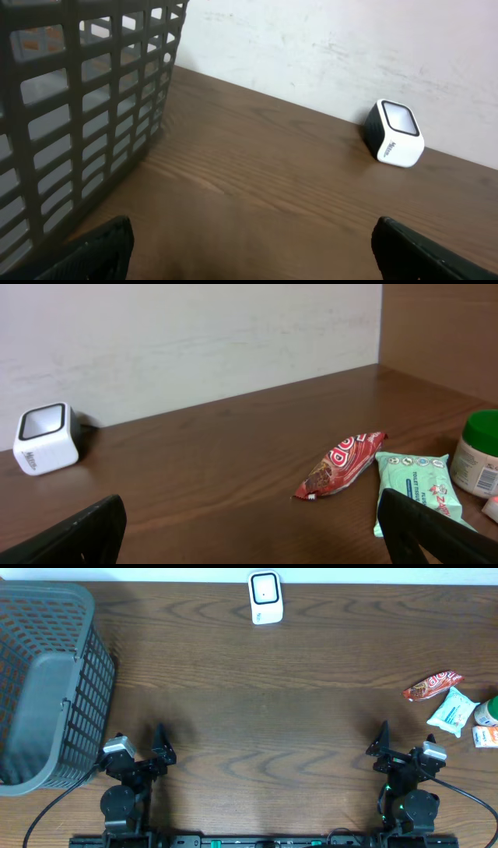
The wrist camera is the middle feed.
Which way is the green-lidded jar at 478,453, left or right of the gripper jaws?
Answer:
right
Is the separation between the red snack packet at 340,464 and the tool tip below 7 inches? Yes or no?
Answer:
no
Along the gripper's forward direction, how far do the fingertips have left to the green-lidded jar at 478,453?
Answer:
6.3 inches
From the tips of the fingers, how far is it to the teal-and-white tissue pack at 417,487?
Answer:
10.8 inches
